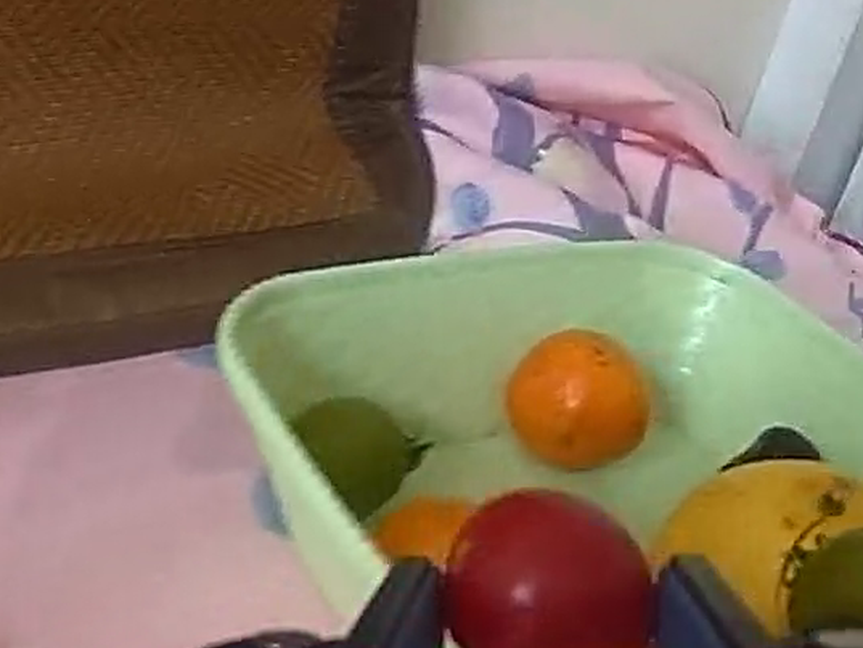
Would a gripper entering from the right border of the photo reach the pink floral cloth seen at (130,504) sooner than one entering from the left border?
no
In a depth map where nearer surfaces are rendered brighter, which of the orange tomato seen at (577,402) or the red tomato seen at (550,590) would appear brighter?
the red tomato
Would the camera flash's light be stronger by the time it reached the orange tomato seen at (577,402) than at the red tomato seen at (550,590)?
no
With x growing to the right, is centre_x minus the pink floral cloth seen at (130,504)'s x less than zero?
no
